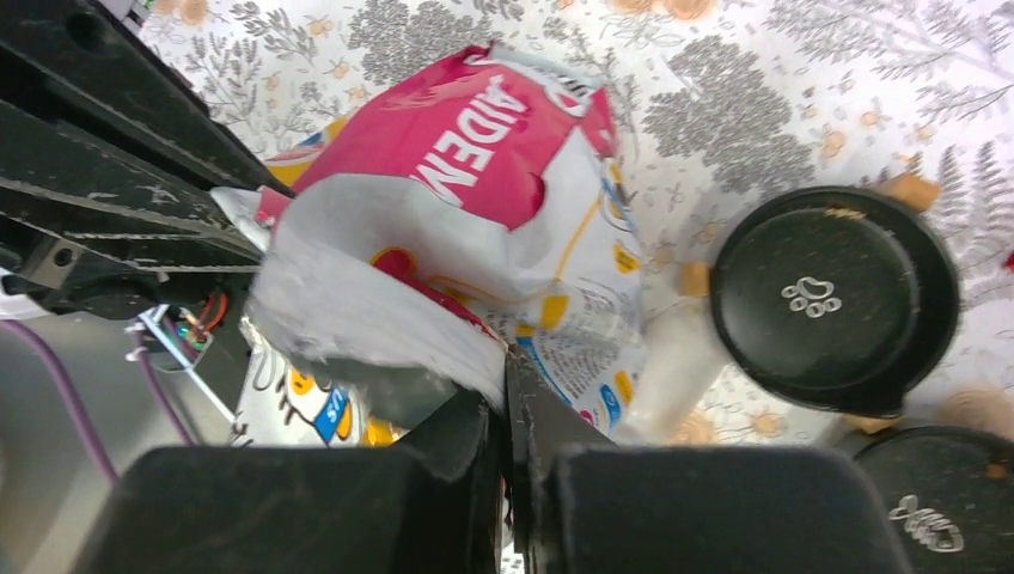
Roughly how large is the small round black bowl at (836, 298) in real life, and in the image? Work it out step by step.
Real size ≈ 13.0 cm
Edge pixels: (800, 402), (870, 192)
Apparent size = √((870 − 800)² + (402 − 192)²) = 221 px
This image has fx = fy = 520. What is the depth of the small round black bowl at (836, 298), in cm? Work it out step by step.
Distance = focal length × real size / apparent size = 520 × 13.0 / 221 = 30.6 cm
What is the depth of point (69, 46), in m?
0.113
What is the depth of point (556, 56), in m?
0.389
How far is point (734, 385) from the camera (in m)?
0.352
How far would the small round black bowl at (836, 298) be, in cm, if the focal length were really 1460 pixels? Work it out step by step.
Distance = focal length × real size / apparent size = 1460 × 13.0 / 221 = 85.9 cm
